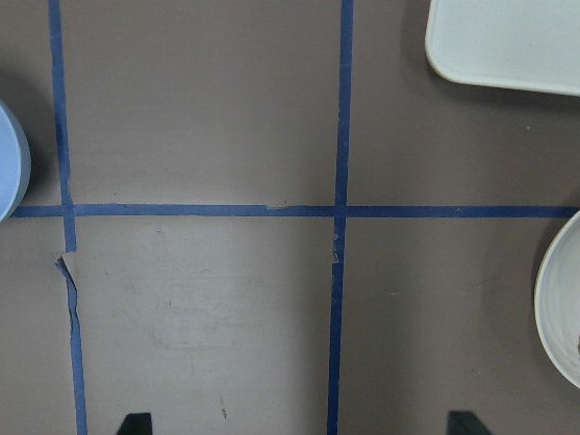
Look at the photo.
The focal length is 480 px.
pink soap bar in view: 0.
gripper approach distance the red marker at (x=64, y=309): Not visible.
plate pixel: (x=558, y=312)
